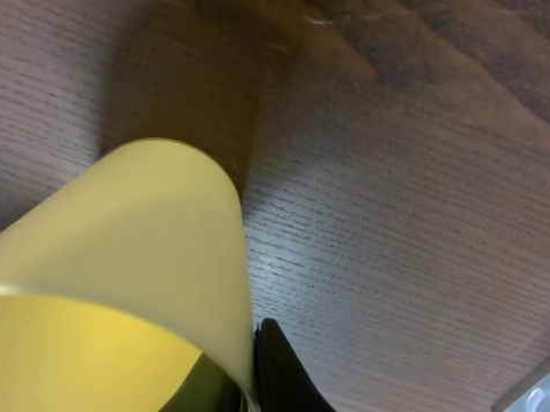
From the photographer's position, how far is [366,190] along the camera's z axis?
0.456 ft

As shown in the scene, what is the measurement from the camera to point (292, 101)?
12.2cm

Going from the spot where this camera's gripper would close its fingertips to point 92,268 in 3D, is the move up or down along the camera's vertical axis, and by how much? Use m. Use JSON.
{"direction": "up", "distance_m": 0.024}

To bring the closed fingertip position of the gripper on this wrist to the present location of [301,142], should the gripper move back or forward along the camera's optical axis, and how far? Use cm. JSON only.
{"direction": "forward", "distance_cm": 3.5}

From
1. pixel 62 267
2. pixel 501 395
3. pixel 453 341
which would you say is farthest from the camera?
pixel 501 395

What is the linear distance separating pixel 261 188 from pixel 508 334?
0.136 meters

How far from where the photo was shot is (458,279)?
6.32 inches

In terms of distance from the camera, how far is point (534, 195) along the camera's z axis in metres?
0.139

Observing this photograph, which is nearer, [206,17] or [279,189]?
[206,17]

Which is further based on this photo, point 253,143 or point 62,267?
point 253,143

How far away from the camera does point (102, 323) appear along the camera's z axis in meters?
0.119

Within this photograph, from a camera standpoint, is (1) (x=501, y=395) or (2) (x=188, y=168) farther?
(1) (x=501, y=395)

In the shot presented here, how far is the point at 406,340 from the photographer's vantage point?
18.1 centimetres

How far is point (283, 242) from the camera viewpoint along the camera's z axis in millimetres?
152

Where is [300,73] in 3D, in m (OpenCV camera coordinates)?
(0.008, -0.041, 0.118)

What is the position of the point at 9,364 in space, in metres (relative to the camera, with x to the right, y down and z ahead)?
(-0.072, 0.043, 0.096)

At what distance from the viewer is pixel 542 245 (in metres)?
0.151

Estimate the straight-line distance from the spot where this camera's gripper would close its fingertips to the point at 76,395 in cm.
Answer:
5.6

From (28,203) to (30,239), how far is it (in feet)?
0.290

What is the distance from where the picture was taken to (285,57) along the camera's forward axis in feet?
0.378

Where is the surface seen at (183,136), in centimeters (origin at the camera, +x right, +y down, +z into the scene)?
(-3.2, -2.4, 12.8)

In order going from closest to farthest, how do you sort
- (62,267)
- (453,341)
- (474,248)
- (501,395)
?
(62,267), (474,248), (453,341), (501,395)

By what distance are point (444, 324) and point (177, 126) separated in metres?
0.146

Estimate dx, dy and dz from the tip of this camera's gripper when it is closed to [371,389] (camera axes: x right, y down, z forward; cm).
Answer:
(5.9, 6.4, 10.8)

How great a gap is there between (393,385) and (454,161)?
129 mm

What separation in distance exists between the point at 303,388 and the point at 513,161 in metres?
0.114

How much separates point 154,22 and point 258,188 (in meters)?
0.064
